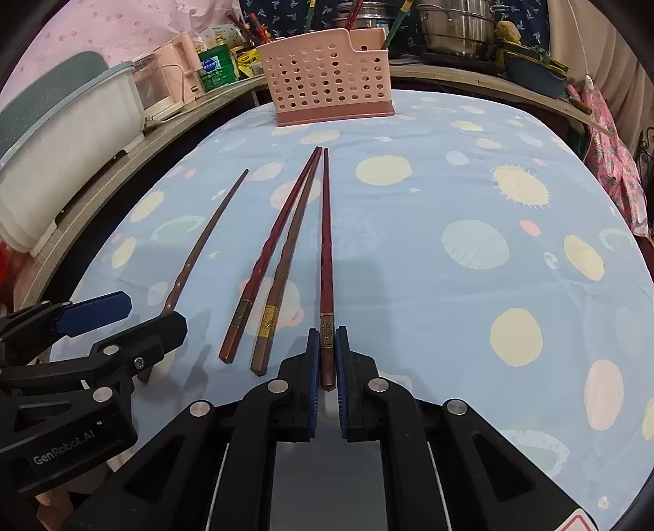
Need to know how much deeper point 402,85 is than point 414,209. [centimeters] Digits only. Answer: 32.9
Please estimate how far point 414,209 lies from point 301,191. [centimeters] Digits only. Answer: 10.2
Point 269,368 vs point 305,448: how much deeper into the scene is the first, in centimeters? Digits only. Answer: 2.8
What depth does the camera see point 219,313 at, in centimeters? Digits only. Answer: 15.5
If you measured from the camera, would point 301,191 or point 233,73 be closer? Answer: point 301,191
Estimate the true distance between point 305,448 and point 269,368. [centimeters] Digits only. Answer: 4.7
